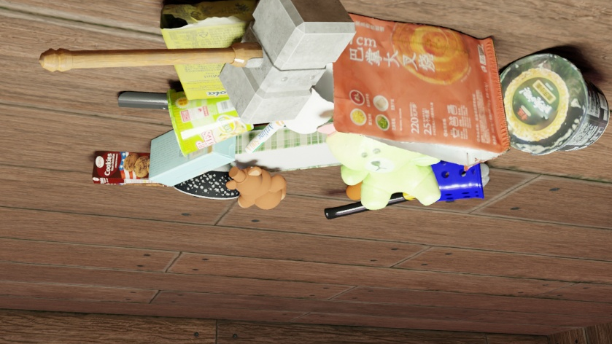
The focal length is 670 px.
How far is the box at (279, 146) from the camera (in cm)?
112.8
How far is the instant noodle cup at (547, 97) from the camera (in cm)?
92.1
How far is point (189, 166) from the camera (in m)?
1.075
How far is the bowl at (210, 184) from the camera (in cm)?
118.5
